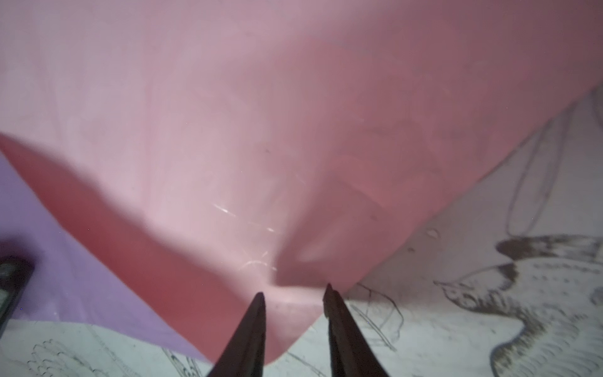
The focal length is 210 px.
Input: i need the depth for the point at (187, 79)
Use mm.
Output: Somewhere near 74 mm.
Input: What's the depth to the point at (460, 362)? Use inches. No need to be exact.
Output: About 4 in.
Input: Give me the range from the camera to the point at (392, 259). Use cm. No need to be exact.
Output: About 9 cm from the camera.
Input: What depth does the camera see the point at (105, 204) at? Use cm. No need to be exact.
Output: 10 cm or so.
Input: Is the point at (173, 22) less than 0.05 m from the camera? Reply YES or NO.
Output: NO.
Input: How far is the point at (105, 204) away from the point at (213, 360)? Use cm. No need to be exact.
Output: Best guess: 11 cm.
